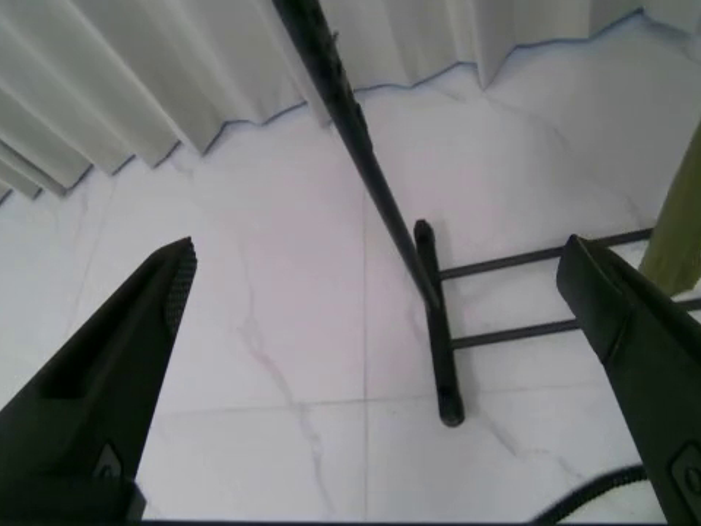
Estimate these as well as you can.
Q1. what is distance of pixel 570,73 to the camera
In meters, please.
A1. Estimated at 1.10 m.

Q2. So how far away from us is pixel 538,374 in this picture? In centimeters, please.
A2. 81 cm, roughly.

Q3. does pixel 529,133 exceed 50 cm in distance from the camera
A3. Yes

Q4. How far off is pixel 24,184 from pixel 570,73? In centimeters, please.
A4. About 162 cm apart.

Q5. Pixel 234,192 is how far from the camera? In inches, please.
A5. About 50 in.

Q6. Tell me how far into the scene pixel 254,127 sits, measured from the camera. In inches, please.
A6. 54 in from the camera.

